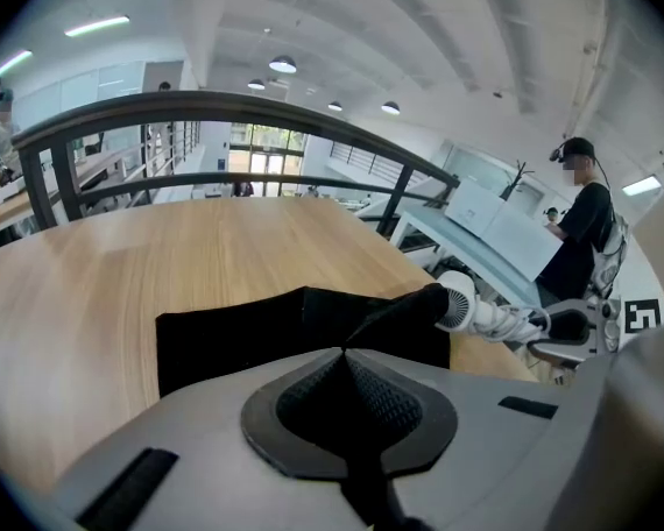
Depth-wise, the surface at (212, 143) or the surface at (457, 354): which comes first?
the surface at (457, 354)
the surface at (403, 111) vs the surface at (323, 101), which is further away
the surface at (323, 101)
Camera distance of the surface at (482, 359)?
about 0.21 meters
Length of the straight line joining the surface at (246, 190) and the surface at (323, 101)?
about 4.19 meters
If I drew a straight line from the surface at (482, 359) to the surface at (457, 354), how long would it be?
about 0.06 meters
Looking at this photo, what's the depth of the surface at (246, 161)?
about 5.53 meters
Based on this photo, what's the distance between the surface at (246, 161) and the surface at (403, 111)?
about 5.57 meters
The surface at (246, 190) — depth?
about 5.65 meters
